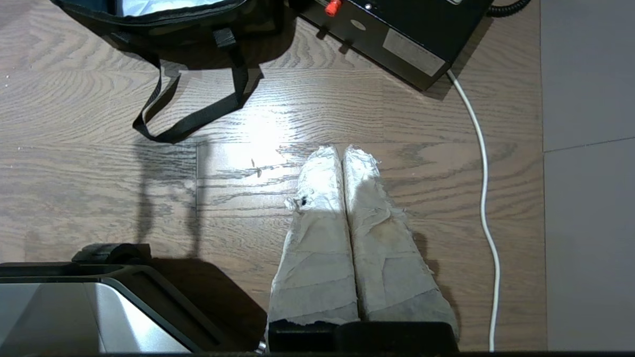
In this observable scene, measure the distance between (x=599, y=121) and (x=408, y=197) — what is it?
284 millimetres

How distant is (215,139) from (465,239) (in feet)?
1.53

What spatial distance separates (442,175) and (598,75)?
0.25 meters

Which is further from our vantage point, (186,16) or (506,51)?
(506,51)

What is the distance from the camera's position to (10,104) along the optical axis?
23.92 inches

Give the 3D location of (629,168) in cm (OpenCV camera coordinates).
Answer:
(39.1, -1.3, 43.4)

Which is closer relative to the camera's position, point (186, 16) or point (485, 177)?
point (186, 16)

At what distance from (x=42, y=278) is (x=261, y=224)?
0.31 metres

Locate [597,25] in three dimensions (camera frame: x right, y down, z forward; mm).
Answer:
(391, -214, 484)

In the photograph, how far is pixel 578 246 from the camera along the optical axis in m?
0.51

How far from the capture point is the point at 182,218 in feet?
1.96

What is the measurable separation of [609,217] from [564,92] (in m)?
0.20

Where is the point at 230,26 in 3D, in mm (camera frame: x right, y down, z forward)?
(-126, -220, 492)

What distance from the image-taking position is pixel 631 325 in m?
0.43

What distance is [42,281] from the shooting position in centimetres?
37.7

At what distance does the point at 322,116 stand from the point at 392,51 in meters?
0.15

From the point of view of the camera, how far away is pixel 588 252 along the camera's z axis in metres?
0.49

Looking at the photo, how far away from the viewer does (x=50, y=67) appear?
1.998 feet

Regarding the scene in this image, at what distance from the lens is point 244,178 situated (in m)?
0.60

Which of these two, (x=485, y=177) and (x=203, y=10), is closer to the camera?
(x=203, y=10)

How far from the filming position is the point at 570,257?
528 mm
